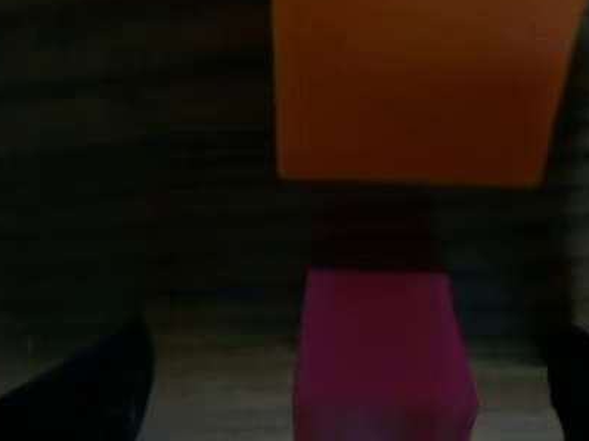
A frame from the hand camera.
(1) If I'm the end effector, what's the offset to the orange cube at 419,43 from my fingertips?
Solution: Right 0.7 cm, then up 6.8 cm, then back 3.0 cm.
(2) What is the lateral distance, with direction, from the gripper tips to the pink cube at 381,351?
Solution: Right 0.6 cm.
